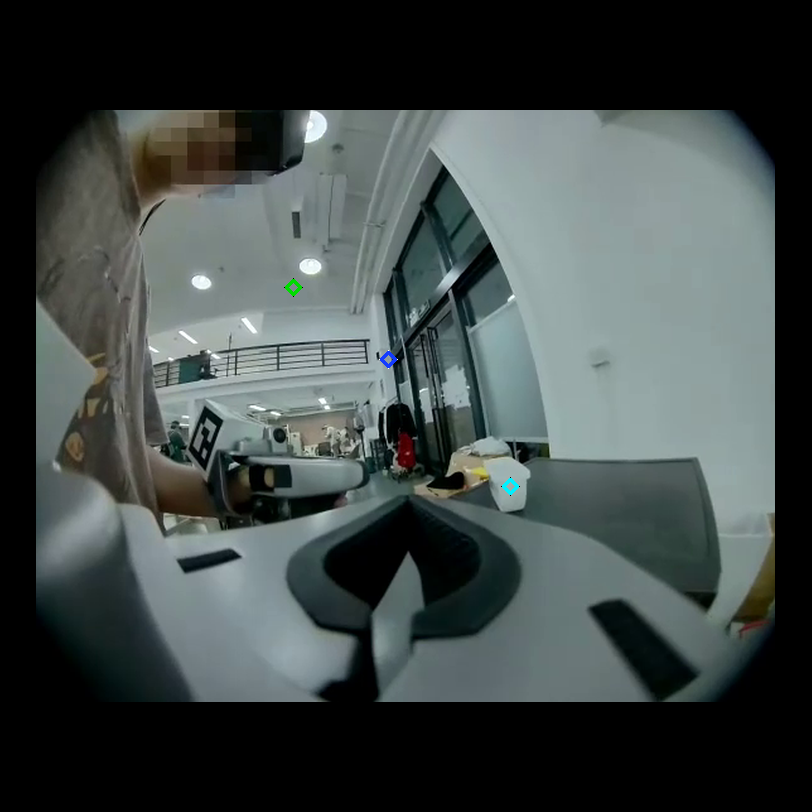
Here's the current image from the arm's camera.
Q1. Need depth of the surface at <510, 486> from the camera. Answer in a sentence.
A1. It's 0.36 m away.

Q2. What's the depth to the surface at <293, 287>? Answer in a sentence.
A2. I'd say 4.43 m.

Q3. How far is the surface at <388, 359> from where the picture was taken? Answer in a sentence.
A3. It's about 4.78 m away.

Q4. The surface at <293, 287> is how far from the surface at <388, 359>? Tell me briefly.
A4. Around 3.56 m.

